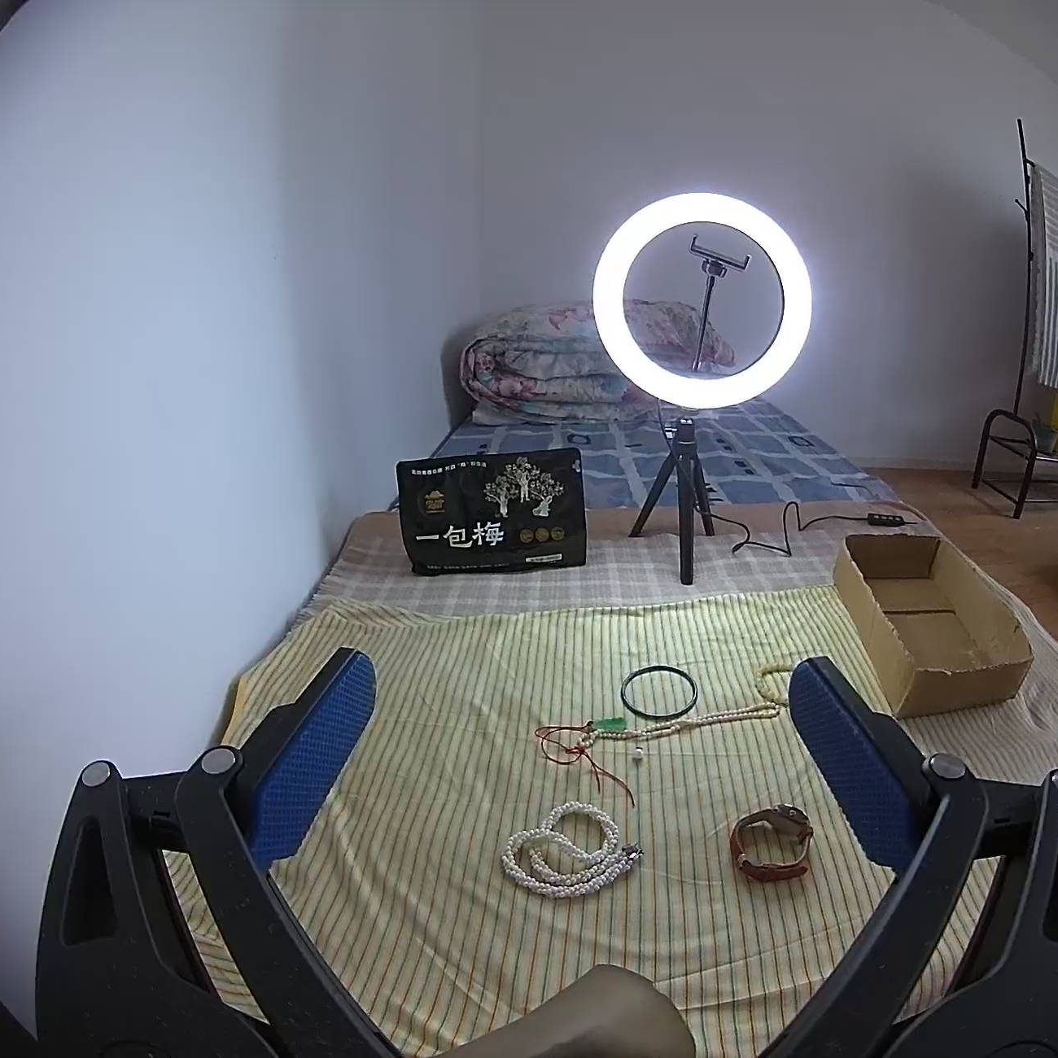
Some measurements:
What's the as-the-crow-flies distance from the black bag near column 469, row 512 to the yellow striped cloth near column 396, row 887? Measure in mm.
447 millimeters
Before the grasp: does the black bag fit within a 350 millimeters grip aperture? (yes/no)
yes
I'd like the distance from the camera to the tripod near column 686, row 468. Measure in mm.
624 millimeters
Sanity check: how long is the black bag really? Measure in mm.
235 millimeters
Which is the closer of the two, the yellow striped cloth or the black bag?
the yellow striped cloth
